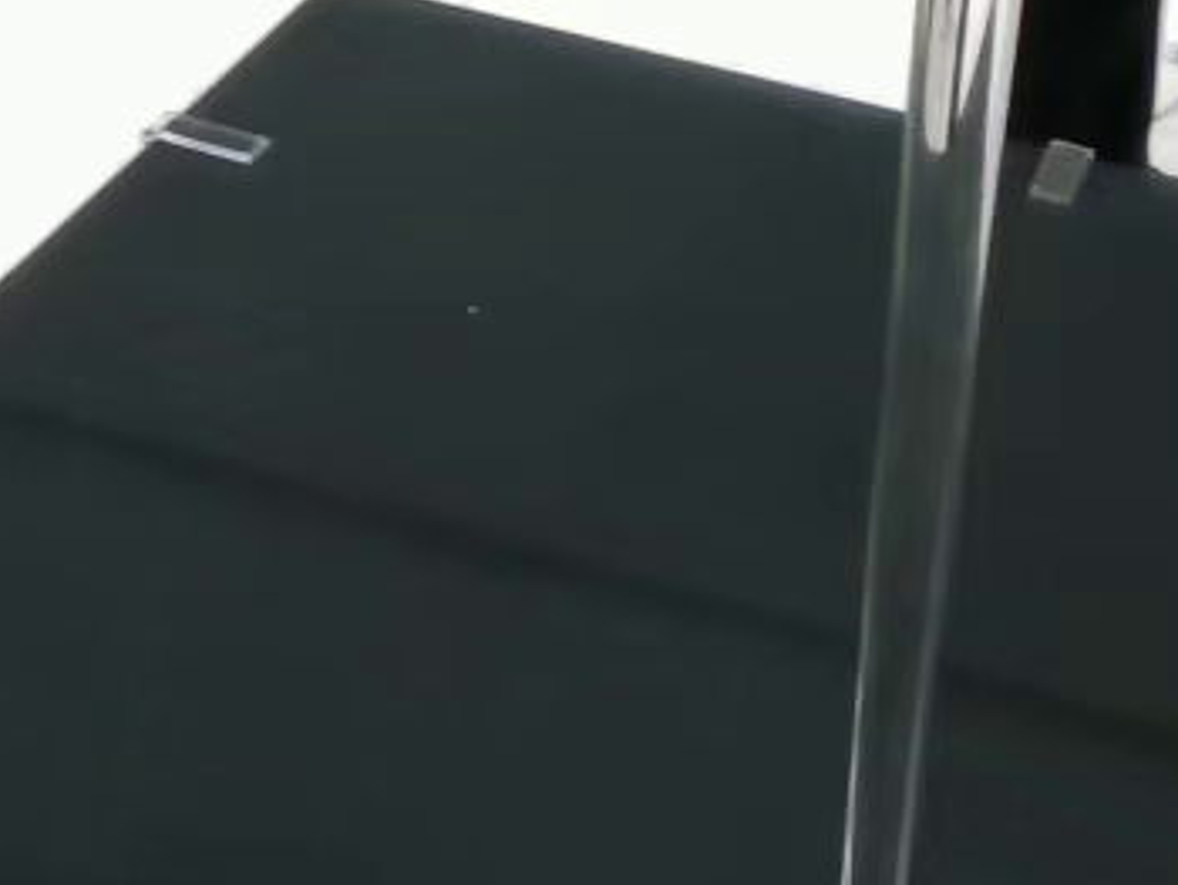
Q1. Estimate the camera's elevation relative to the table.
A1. about 17.8 inches

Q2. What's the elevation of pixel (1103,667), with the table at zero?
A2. about 0.0 inches

